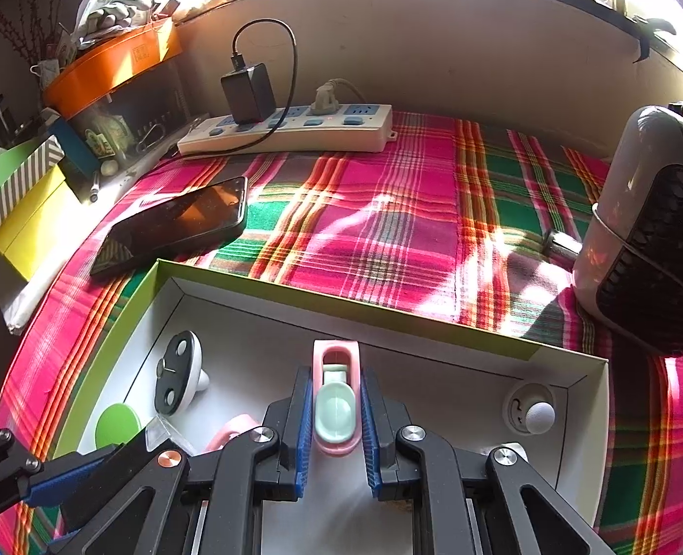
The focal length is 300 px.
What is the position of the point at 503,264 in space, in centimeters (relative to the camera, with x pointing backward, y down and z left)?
(-17.1, -0.9, -10.2)

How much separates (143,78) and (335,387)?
1.709 feet

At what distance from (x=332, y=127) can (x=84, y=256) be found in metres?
0.295

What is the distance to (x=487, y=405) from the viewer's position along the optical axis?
0.119 metres

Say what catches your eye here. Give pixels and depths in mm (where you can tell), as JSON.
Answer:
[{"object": "ball", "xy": [532, 410], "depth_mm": 89}, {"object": "small heater", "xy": [654, 226]}, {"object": "black charger", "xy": [249, 94], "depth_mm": 269}, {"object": "box", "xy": [384, 322], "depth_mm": 125}]

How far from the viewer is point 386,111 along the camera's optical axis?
10.85 inches

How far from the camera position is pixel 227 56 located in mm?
370

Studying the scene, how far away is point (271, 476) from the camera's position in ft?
0.207

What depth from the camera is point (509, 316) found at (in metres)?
0.148

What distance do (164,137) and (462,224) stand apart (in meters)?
0.487

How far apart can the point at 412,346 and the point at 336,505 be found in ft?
0.260

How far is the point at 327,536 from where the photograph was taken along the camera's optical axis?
92mm

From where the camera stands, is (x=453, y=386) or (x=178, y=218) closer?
(x=453, y=386)

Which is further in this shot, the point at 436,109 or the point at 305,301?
the point at 436,109

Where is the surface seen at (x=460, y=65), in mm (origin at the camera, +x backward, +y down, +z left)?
(-287, -267, -149)

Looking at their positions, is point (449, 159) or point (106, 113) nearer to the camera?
point (449, 159)

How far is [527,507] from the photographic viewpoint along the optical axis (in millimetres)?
48

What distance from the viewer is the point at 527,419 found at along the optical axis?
0.089 meters
